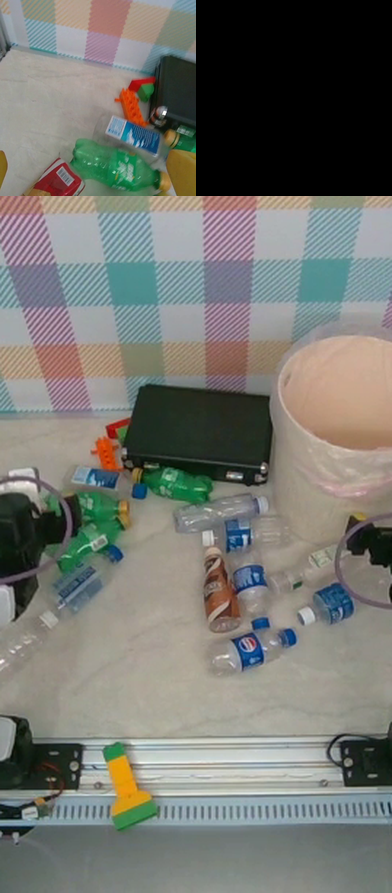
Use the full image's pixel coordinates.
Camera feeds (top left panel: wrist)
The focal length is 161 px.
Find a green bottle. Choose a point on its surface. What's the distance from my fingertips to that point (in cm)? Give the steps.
Where the fingertips would meet: at (86, 159), depth ≈ 9.3 cm
Green bottle: at (116, 167), depth ≈ 23.5 cm
Forward = object depth - fingertip depth = 23.5 - 9.3 = 14.2 cm
Right of the fingertips ≈ 4.5 cm
Down from the fingertips ≈ 6.7 cm
Total distance = √(forward² + right² + down²) = √(14.2² + 4.5² + 6.7²) = 16.3 cm
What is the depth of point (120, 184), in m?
0.234
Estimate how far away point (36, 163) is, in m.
0.283
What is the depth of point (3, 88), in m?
0.375
